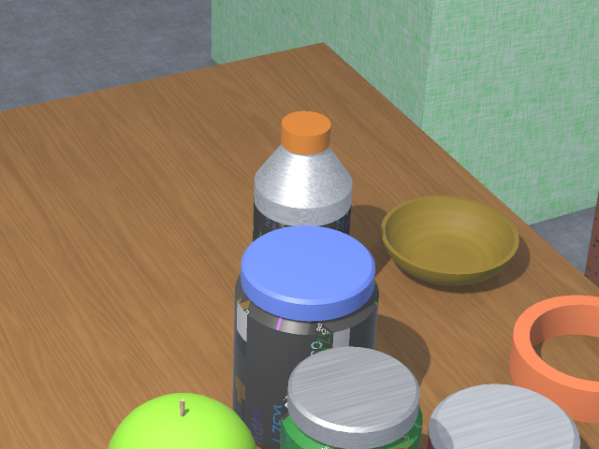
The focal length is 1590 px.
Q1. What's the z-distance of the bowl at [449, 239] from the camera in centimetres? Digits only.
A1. 109.9

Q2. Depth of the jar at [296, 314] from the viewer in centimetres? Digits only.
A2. 85.9

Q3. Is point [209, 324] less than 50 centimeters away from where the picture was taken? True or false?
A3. false

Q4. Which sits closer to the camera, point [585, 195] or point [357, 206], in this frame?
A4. point [357, 206]

